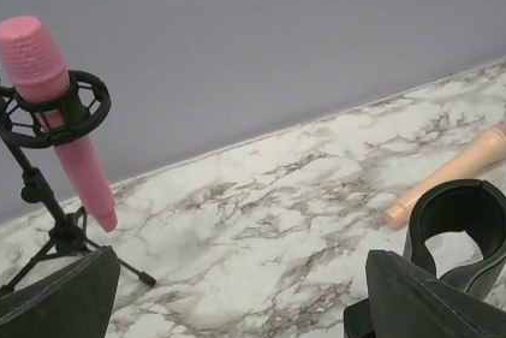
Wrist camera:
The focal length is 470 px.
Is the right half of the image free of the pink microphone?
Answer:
yes
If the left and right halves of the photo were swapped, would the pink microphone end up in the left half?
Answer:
no
